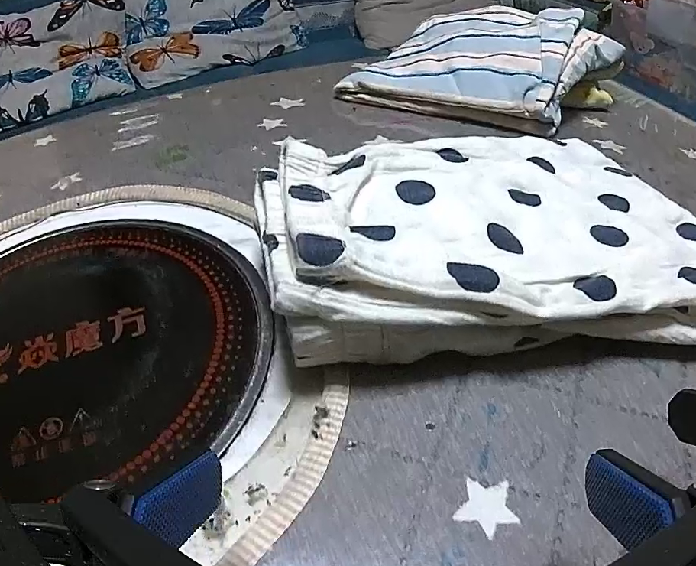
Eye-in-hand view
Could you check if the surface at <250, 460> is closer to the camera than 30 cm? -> Yes
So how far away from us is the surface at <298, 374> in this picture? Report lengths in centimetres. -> 24.7 cm
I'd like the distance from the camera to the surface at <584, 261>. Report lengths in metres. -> 0.253 m
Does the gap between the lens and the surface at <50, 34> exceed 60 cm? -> Yes
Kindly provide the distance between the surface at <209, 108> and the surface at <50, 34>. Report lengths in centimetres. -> 140.5 cm
